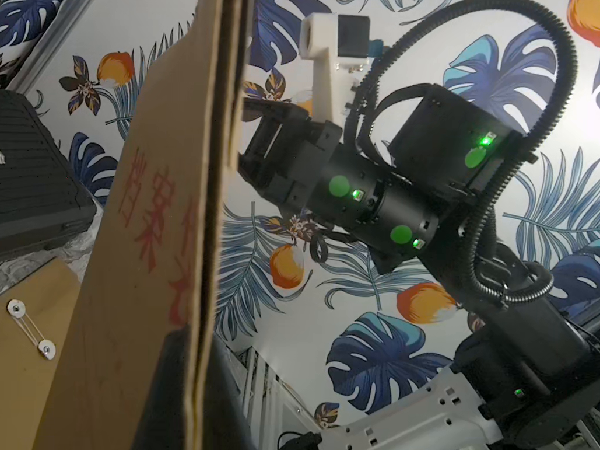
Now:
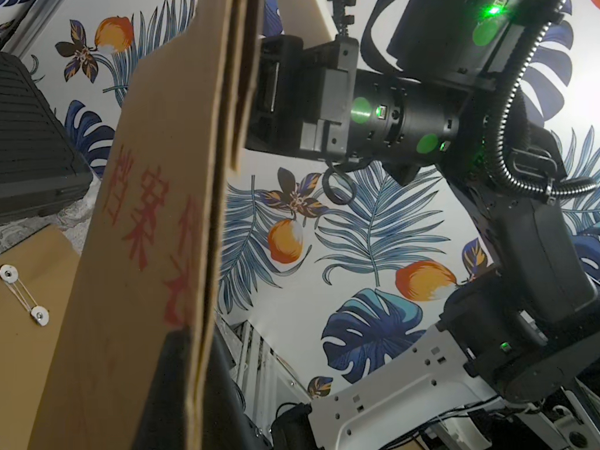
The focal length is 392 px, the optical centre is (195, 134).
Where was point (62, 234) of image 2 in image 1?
[67, 266]
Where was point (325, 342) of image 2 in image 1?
[329, 367]
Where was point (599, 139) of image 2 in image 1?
[588, 160]
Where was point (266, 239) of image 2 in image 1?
[267, 264]
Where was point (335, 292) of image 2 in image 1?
[338, 316]
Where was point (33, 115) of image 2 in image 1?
[38, 152]
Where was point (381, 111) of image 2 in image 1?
moved
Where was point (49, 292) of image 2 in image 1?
[55, 324]
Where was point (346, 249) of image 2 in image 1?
[347, 273]
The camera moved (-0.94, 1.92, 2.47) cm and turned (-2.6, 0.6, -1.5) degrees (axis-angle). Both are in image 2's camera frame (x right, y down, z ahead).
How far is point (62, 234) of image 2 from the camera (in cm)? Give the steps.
Match in image 1: (67, 266)
Lens distortion: small, but non-square pixels can throw off triangulation
Depth ~ 60.7 cm
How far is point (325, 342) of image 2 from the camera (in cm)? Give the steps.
Match in image 1: (329, 367)
Lens distortion: small, but non-square pixels can throw off triangulation
Depth ~ 80.0 cm
